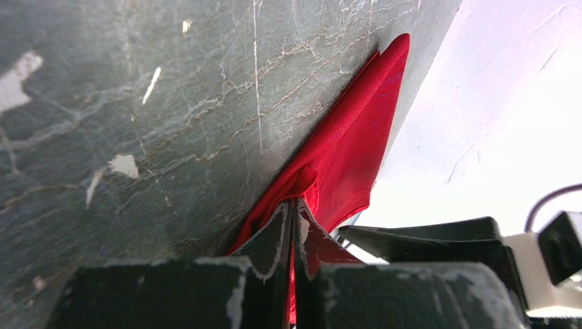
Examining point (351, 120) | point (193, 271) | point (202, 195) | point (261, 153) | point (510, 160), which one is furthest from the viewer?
point (510, 160)

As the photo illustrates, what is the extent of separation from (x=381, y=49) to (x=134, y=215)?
0.562ft

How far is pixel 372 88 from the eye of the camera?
164 mm

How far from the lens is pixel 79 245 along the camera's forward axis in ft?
0.195

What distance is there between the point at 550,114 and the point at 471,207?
0.231m

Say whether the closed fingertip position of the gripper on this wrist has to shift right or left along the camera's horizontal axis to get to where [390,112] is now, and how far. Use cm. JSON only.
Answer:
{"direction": "right", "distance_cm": 7.1}

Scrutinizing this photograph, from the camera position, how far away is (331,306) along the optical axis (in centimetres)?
3.1

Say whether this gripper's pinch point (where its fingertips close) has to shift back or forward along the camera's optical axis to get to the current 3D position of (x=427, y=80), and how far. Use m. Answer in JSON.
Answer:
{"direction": "forward", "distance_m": 0.431}

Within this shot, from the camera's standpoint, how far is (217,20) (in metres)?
0.062

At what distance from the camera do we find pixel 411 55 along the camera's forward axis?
0.300m

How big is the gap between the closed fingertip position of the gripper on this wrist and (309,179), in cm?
1.5

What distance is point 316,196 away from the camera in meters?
0.169

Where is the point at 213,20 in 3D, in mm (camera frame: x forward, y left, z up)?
(62, 17, 30)

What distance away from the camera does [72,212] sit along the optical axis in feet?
0.178

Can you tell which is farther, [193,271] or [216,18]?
[216,18]

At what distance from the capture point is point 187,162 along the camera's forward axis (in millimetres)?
76

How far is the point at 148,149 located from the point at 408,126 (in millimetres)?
642

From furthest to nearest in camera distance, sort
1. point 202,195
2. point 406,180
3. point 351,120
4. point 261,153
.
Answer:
point 406,180 > point 351,120 > point 261,153 > point 202,195

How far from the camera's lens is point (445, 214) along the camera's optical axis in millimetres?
678

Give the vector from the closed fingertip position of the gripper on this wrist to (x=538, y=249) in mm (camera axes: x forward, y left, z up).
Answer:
(68, -181, -43)

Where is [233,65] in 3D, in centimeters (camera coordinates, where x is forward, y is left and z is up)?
(7.3, 1.6, 2.5)

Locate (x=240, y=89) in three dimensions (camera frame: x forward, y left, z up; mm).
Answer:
(81, 15, 21)

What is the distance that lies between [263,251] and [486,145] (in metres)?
0.631

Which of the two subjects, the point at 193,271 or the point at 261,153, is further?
the point at 261,153

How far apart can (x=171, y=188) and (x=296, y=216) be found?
0.166 feet

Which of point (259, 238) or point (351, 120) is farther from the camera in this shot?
point (351, 120)
